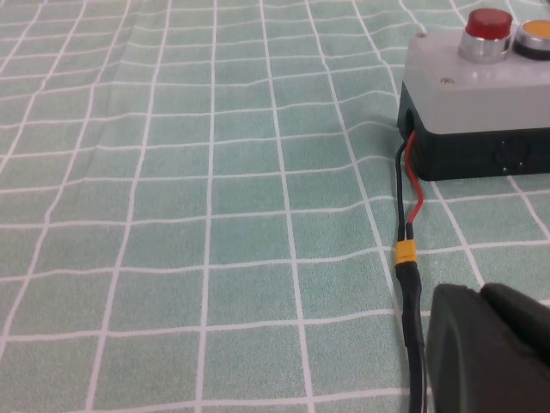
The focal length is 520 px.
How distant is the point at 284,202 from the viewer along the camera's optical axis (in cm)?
32.4

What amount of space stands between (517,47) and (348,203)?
129 mm

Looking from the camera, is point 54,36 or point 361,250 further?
point 54,36

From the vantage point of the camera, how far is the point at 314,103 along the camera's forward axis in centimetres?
40.5

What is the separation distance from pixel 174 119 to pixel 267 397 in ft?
0.819

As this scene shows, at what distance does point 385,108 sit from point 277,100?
0.086 metres

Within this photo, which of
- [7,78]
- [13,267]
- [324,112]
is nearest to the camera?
[13,267]

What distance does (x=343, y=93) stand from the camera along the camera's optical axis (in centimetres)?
41.1

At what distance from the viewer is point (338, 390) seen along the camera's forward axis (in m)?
0.228

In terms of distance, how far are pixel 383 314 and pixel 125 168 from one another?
8.36 inches

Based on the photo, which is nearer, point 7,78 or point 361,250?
point 361,250

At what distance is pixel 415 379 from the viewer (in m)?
0.222

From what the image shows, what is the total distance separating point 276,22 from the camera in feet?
1.703

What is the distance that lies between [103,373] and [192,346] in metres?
0.043

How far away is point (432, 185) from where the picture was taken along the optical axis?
12.55 inches

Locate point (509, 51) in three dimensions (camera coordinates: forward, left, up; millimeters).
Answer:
(297, -131, 91)

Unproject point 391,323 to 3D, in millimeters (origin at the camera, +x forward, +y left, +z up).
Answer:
(248, -54, -53)

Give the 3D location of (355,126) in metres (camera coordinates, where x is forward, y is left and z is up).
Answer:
(0.374, -0.056, 0.061)

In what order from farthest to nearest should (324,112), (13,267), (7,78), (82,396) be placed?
(7,78) → (324,112) → (13,267) → (82,396)

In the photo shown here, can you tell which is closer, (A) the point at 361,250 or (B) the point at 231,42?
(A) the point at 361,250

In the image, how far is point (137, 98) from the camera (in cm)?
44.0

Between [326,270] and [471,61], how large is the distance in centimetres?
14.4

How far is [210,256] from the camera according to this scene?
0.297 meters
